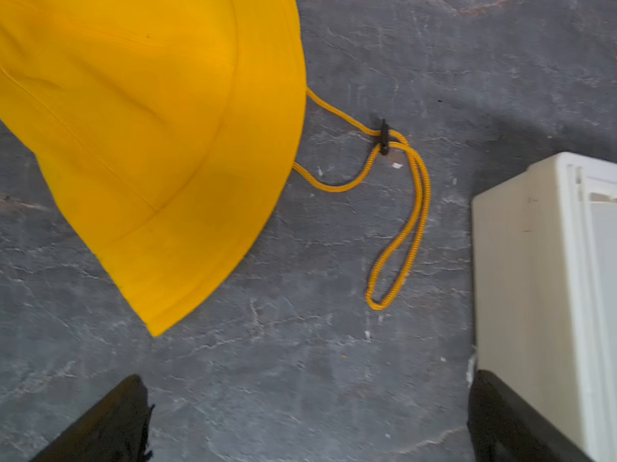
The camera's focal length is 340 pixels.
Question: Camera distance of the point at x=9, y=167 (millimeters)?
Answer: 192

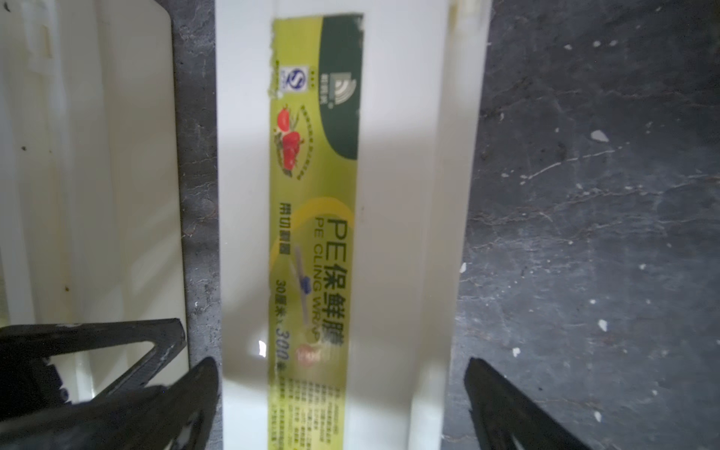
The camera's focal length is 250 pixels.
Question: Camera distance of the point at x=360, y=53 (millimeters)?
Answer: 75

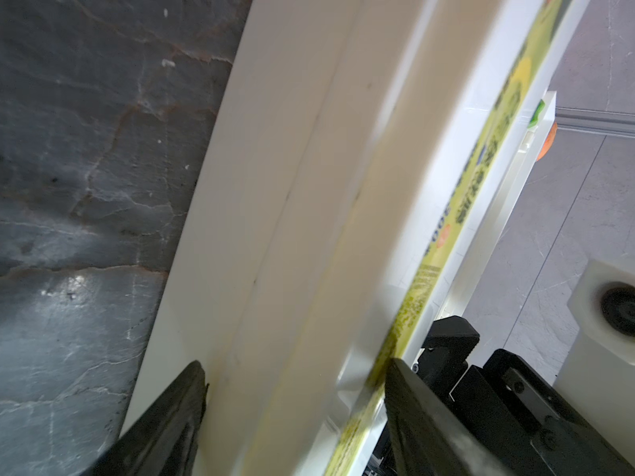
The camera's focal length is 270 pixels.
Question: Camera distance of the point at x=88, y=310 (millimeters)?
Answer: 100

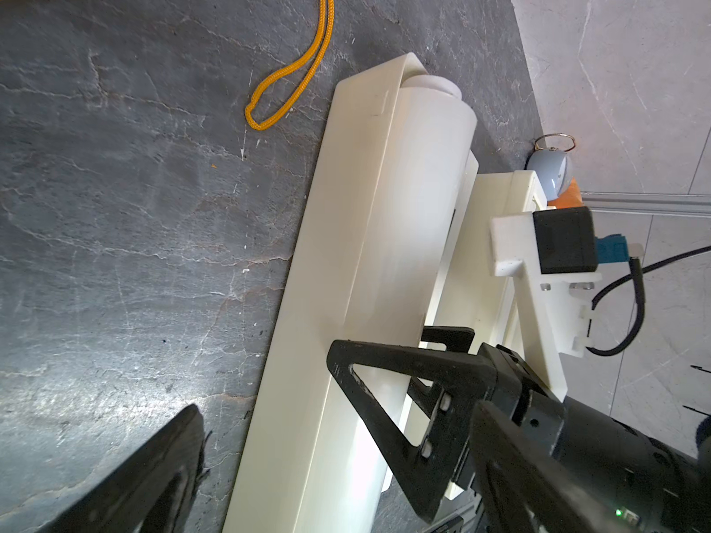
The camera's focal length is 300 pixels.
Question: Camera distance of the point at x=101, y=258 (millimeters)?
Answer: 134

